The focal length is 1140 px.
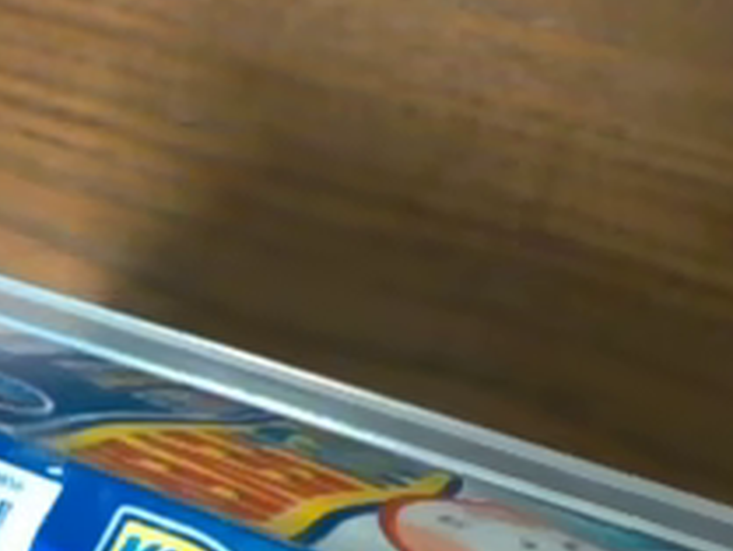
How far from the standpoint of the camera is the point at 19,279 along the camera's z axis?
0.25 m

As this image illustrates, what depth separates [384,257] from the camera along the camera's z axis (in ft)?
0.78

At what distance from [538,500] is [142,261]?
0.10 metres

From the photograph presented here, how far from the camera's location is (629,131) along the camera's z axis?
0.23m

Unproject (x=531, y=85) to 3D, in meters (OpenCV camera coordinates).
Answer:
(0.034, -0.039, 0.237)

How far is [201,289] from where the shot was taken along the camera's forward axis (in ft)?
0.79

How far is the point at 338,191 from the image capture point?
0.787ft

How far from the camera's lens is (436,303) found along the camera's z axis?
0.23 meters

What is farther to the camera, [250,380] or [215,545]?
[250,380]

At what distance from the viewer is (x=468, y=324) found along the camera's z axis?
0.764 ft

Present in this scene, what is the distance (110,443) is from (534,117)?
12.4 centimetres

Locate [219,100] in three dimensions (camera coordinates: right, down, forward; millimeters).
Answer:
(-31, -37, 246)

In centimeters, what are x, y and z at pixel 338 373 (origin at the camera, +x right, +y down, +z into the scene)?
(-0.6, 2.0, 23.5)

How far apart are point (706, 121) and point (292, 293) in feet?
0.30

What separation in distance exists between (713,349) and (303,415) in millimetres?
84

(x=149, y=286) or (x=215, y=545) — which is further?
(x=149, y=286)

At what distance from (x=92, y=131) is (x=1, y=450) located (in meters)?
0.13

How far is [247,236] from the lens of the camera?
0.792ft

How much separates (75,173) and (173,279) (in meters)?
0.03

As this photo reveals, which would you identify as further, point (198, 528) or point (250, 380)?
point (250, 380)

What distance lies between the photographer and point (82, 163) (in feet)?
0.81
